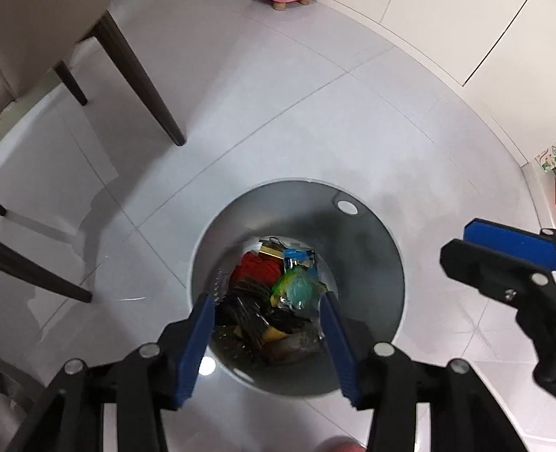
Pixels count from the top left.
| the spot at pixel (282, 219) distance from lens | 15.1 in. |
| shallower of the spot at pixel (40, 182) and the spot at pixel (346, 383) | The spot at pixel (346, 383). |
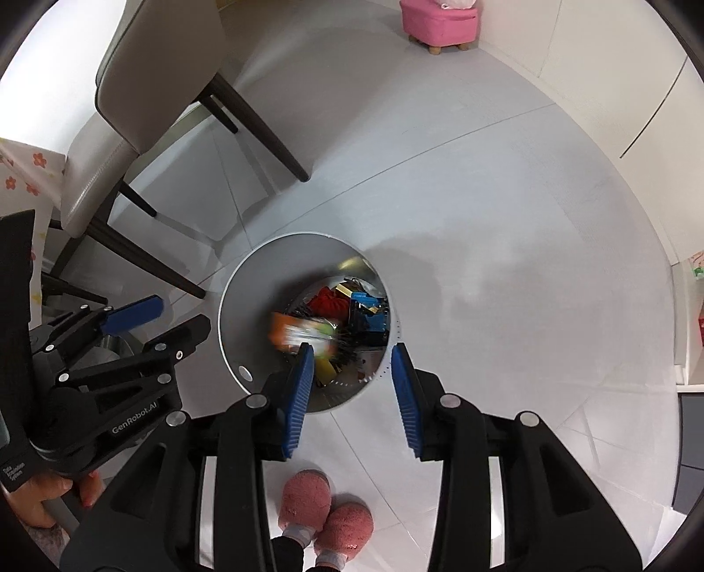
| the spot at pixel (321, 277) distance from lens | 21.6 in. |
| shallower of the spot at pixel (322, 103) and the spot at pixel (313, 280) | The spot at pixel (313, 280). |
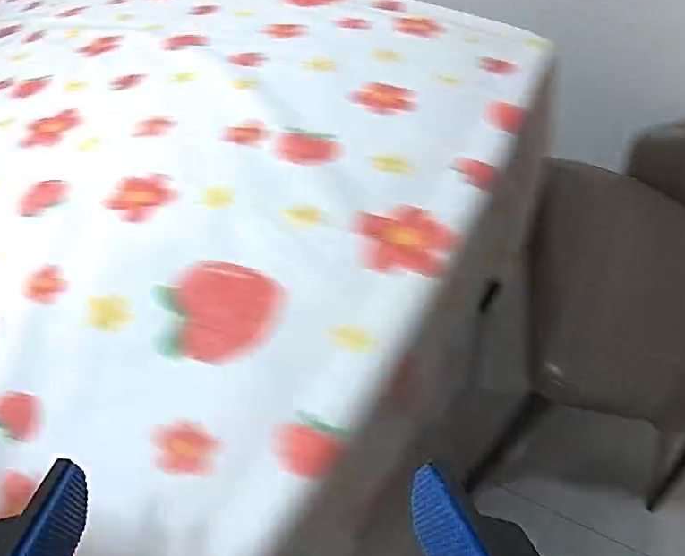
| the spot at pixel (649, 352) distance from lens | 26.2 in. |
| shallower of the spot at pixel (647, 253) and the spot at pixel (423, 333) | The spot at pixel (423, 333). |
